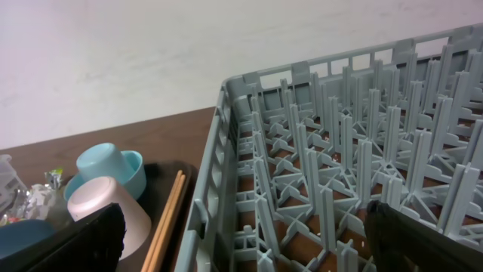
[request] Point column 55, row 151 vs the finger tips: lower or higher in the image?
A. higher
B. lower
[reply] A
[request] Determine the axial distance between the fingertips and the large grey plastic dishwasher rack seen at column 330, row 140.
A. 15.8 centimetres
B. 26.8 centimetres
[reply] B
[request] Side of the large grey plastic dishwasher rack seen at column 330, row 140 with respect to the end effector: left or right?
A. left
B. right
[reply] B
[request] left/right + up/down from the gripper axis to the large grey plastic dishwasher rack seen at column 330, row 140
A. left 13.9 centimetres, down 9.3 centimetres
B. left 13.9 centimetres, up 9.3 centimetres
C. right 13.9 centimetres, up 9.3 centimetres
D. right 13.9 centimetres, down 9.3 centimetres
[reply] D
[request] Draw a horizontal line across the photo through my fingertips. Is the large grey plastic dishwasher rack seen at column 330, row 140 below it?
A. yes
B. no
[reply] B
